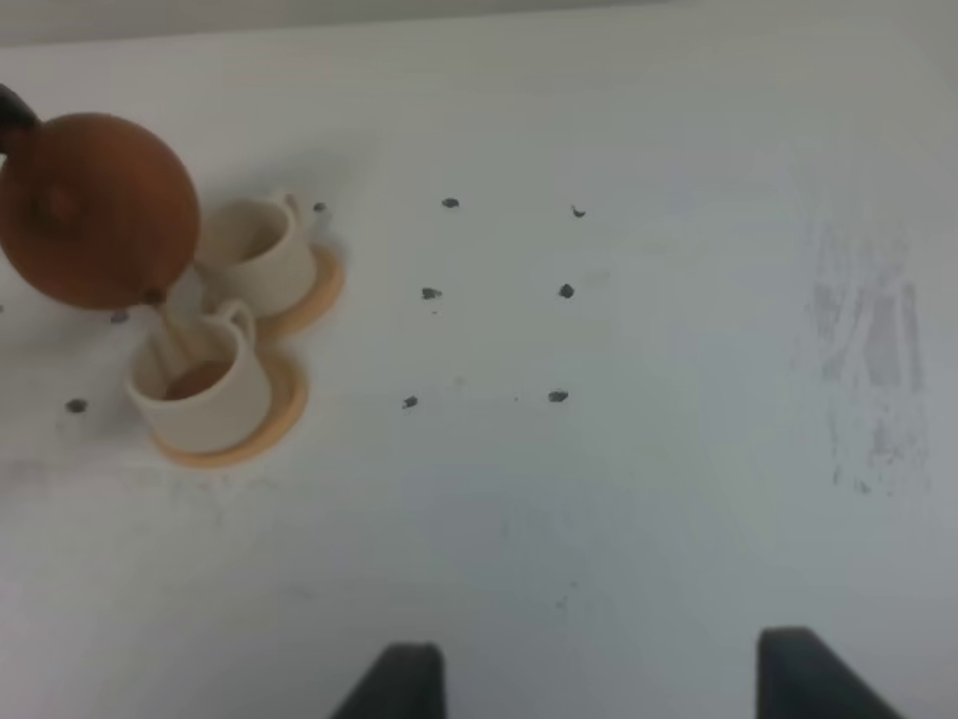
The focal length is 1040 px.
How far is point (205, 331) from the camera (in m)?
0.484
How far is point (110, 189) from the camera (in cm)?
40.7
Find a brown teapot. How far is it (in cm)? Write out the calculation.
Position in the image: (97, 200)
Endpoints: (99, 115), (99, 309)
Apparent size = 309 - 115 = 194 px
Actual size ≈ 7.6 cm
Depth = focal length * actual size / apparent size = 1040 * 7.6 / 194 = 40.7 cm
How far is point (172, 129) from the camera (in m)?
0.678
